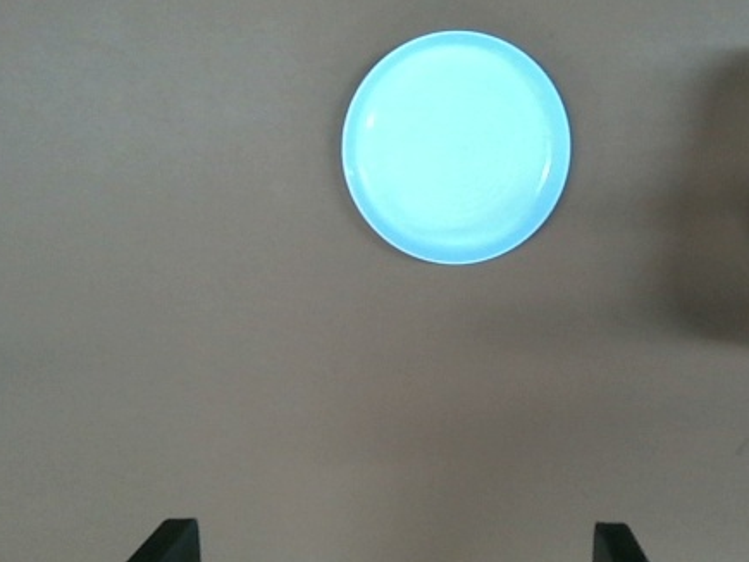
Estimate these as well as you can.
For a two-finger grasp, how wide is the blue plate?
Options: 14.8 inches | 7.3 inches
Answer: 7.3 inches
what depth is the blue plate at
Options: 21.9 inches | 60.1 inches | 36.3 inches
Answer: 21.9 inches
